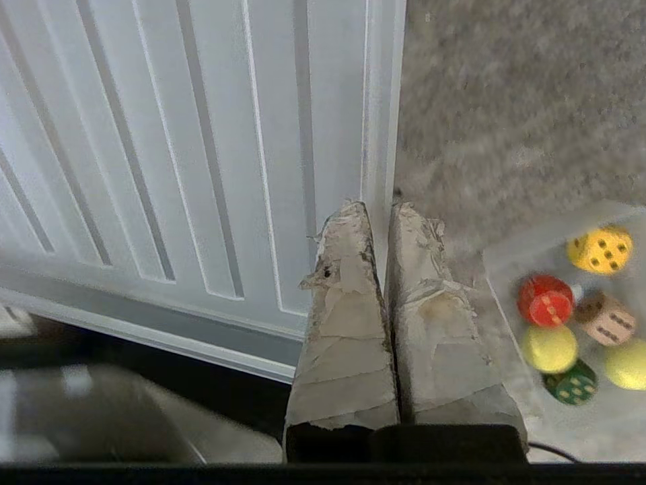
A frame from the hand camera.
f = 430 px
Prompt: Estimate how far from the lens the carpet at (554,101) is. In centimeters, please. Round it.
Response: About 47cm.

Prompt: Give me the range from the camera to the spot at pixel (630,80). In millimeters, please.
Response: About 458mm.

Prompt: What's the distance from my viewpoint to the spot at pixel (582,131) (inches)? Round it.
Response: About 19in.

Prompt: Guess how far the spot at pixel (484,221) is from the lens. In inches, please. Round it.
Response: About 21in.

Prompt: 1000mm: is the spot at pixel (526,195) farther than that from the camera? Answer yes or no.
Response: No.

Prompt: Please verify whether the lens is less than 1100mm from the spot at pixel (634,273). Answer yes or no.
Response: Yes.

